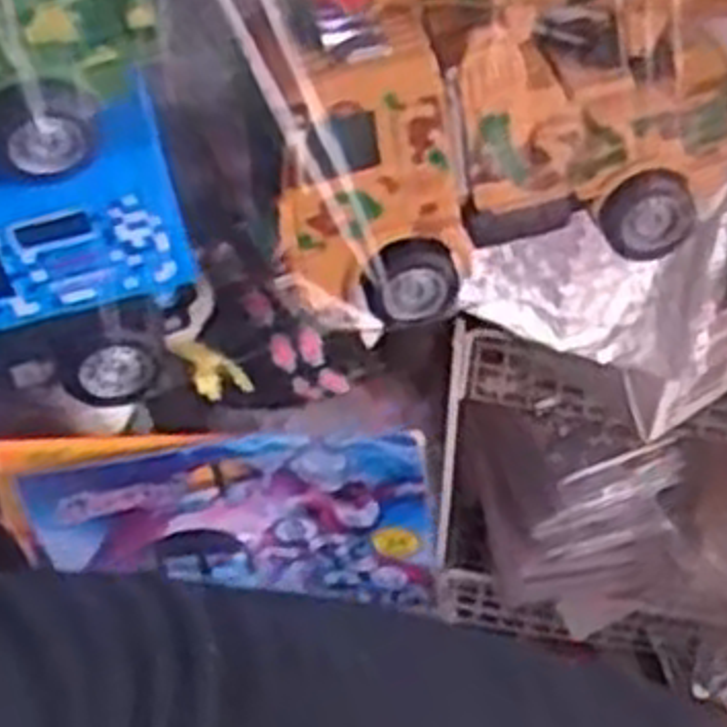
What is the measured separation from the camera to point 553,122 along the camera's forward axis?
41.2 centimetres

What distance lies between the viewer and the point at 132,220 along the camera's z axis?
1.290ft

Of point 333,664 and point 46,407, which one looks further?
point 46,407

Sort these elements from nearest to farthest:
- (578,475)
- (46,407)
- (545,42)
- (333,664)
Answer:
1. (333,664)
2. (545,42)
3. (46,407)
4. (578,475)

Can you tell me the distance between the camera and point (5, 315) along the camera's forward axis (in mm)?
407

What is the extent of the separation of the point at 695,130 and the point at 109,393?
19.2cm

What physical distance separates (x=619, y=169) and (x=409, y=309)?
0.248 ft

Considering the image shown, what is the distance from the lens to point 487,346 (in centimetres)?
61.0

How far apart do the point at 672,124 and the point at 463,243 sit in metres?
0.071

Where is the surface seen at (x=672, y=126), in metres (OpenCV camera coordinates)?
(0.091, -0.070, 0.415)

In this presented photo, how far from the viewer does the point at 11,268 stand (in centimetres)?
39.6

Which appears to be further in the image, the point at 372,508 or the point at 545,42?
the point at 372,508

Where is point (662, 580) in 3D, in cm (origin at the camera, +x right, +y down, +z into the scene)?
(14.2, 10.3, 66.5)

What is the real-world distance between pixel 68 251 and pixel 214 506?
0.467ft

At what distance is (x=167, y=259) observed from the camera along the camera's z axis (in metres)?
0.406

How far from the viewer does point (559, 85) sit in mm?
409

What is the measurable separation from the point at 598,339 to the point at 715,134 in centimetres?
11.5

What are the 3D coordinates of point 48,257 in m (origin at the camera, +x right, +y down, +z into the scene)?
(-0.086, -0.029, 0.397)

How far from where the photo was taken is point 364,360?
20.27 inches

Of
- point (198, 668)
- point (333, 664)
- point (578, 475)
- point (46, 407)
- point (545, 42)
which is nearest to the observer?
point (198, 668)

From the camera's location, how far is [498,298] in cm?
50.4

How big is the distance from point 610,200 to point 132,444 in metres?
0.183

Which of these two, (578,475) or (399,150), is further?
(578,475)
